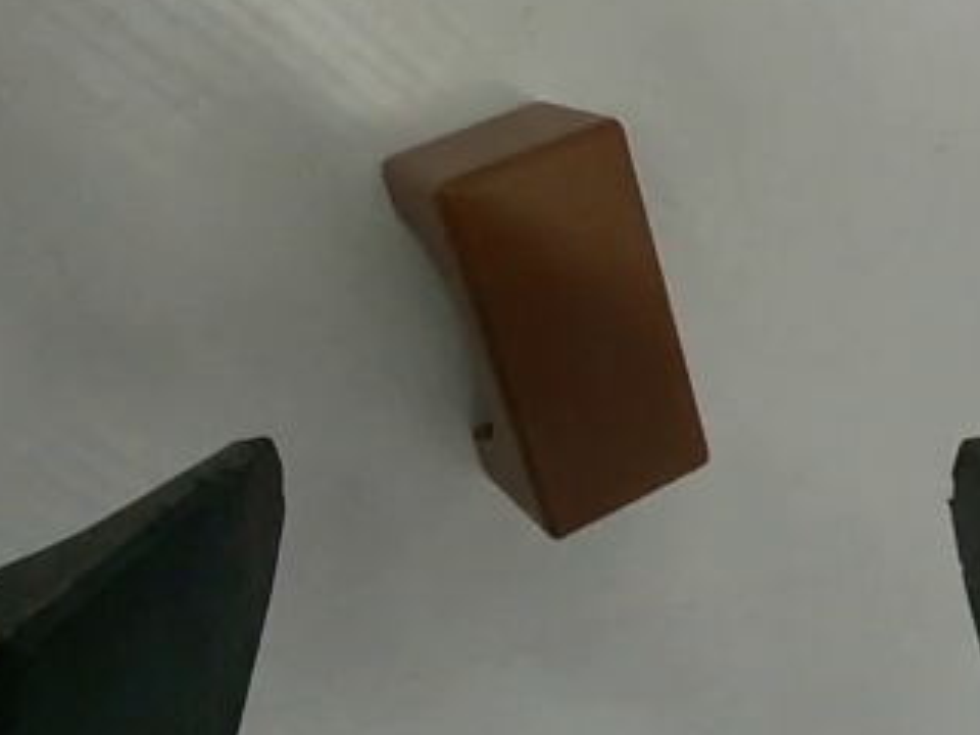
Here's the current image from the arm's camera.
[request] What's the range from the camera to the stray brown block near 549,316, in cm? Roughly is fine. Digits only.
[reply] 17
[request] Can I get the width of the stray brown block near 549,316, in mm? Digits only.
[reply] 30
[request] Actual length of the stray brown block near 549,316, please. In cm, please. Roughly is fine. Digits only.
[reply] 6
